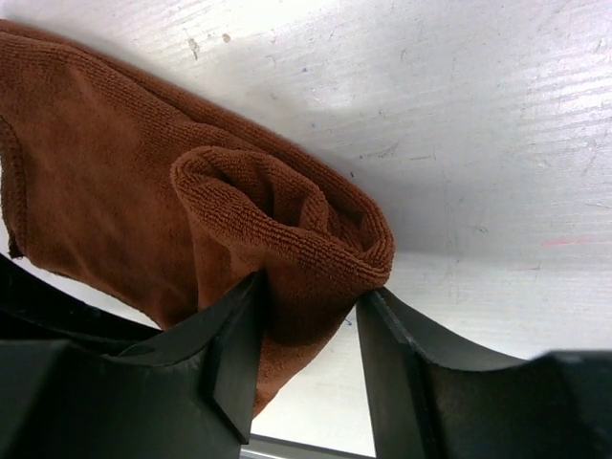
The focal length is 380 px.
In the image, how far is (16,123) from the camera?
177 millimetres

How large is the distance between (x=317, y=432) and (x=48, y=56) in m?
0.269

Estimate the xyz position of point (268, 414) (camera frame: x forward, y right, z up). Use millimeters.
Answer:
(278, -34, -133)

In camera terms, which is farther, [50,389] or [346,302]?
[346,302]

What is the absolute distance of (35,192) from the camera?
19.4 cm

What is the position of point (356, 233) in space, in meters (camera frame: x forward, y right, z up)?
(0.144, 0.016, 0.001)

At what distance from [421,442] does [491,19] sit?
0.368 ft

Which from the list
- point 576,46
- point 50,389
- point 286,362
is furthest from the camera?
point 286,362

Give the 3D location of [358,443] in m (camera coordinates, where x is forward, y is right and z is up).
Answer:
(0.257, 0.031, -0.143)

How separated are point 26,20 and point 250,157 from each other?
12.2 centimetres

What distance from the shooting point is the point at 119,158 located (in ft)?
0.549

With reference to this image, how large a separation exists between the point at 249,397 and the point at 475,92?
0.119 meters

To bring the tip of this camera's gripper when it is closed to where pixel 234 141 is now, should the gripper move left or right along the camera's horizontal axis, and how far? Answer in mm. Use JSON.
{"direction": "left", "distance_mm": 30}

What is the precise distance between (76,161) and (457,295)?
0.187m

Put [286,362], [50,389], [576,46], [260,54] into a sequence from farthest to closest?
1. [286,362]
2. [260,54]
3. [576,46]
4. [50,389]

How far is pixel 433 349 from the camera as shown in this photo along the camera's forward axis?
7.5 centimetres

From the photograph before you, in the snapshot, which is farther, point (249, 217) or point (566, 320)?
point (566, 320)

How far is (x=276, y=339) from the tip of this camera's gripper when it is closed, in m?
0.027

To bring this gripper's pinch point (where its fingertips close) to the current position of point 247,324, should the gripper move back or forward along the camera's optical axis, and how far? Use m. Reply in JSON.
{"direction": "back", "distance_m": 0.037}

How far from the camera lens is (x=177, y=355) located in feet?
0.227

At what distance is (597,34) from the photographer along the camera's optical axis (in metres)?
0.102

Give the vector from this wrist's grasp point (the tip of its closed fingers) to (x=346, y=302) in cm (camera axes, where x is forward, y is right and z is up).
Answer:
(-1.6, 1.3, -0.6)

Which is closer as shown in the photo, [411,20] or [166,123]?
[411,20]

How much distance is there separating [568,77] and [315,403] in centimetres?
22.2

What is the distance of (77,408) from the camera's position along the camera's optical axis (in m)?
0.039

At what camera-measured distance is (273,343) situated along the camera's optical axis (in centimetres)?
15.2

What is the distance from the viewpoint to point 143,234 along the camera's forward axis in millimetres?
182
